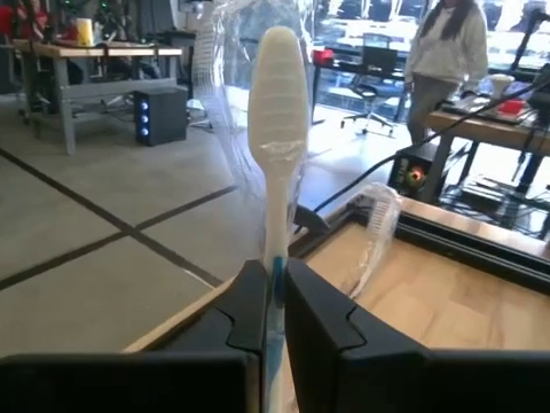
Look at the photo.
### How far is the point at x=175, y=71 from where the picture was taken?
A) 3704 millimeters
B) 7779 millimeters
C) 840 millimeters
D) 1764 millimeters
A)

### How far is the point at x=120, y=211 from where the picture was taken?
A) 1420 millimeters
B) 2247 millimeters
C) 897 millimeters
B)

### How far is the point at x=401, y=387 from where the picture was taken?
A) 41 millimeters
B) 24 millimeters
A)

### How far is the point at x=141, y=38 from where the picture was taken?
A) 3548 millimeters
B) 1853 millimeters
A)

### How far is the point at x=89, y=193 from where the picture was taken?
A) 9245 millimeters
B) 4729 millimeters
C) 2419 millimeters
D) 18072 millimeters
C)

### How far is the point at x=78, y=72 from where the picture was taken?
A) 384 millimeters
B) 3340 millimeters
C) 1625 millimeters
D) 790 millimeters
B)

